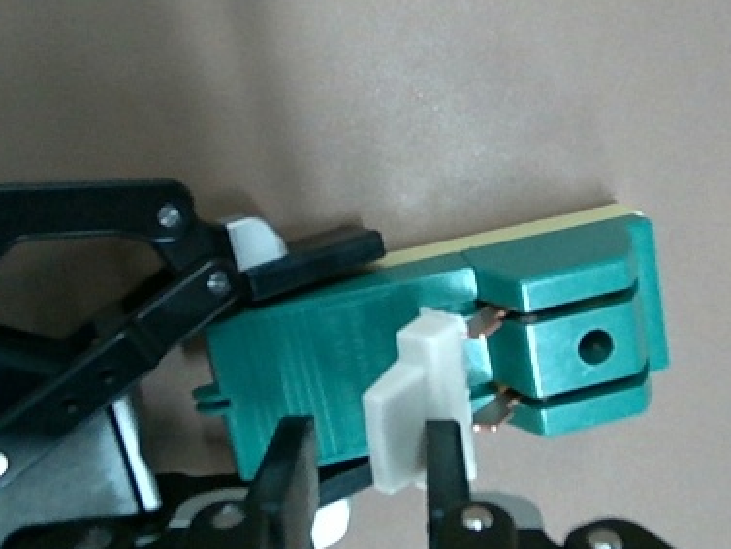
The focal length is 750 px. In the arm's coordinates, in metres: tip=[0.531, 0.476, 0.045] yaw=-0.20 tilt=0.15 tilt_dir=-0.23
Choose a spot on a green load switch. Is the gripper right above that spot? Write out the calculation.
Green load switch: pixel (340, 326)
Going straight down, the gripper lands at: (352, 427)
Gap right in the picture ≈ -0.003 m
Gap up in the picture ≈ 0.026 m
Picture right, in the arm's axes = (cos(yaw), sin(yaw)) = (cos(-0.20), sin(-0.20)) = (0.980, -0.199)
Picture up, in the arm's axes = (-sin(yaw), cos(yaw)) = (0.199, 0.980)
Move = gap right * picture right + gap up * picture up = -0.003 * (0.980, -0.199) + 0.026 * (0.199, 0.980) = (0.002, 0.026) m
Goal = tip + move = (0.531, 0.476) + (0.002, 0.026) = (0.533, 0.502) m
Distance to move = sqrt(0.002^2 + 0.026^2) = 0.026 m
Lined up (within 0.02 m)? 0.026 >= 0.02, so no
